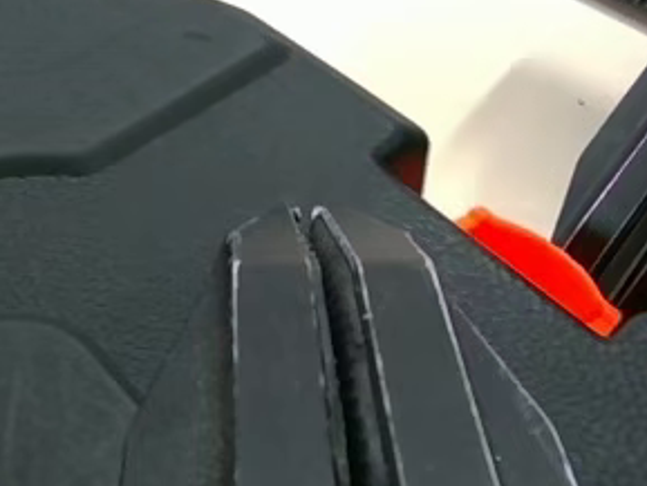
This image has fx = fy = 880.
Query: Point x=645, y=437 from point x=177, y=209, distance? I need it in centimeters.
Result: 6.6
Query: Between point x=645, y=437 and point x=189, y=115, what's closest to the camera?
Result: point x=645, y=437
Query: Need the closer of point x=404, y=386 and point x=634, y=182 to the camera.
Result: point x=404, y=386
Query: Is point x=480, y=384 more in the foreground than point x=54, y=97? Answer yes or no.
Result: Yes
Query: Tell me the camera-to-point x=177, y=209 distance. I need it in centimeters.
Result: 12.2
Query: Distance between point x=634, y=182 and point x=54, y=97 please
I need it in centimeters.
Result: 10.3
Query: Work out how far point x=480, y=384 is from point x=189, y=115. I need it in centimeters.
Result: 8.4
